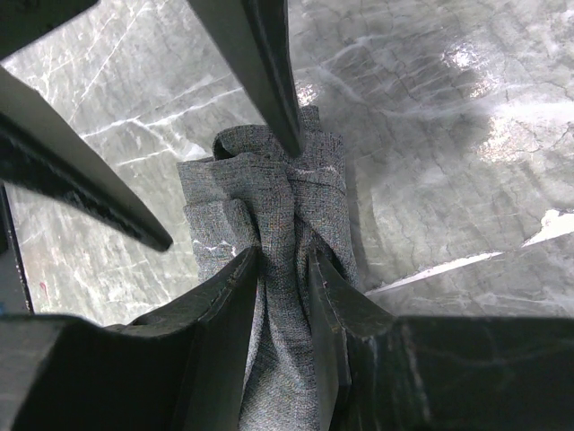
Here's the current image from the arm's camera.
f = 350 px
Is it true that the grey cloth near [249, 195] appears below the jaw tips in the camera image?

No.

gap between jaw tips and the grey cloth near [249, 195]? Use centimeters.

2.9 cm.

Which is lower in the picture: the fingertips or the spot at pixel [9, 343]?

The spot at pixel [9, 343].

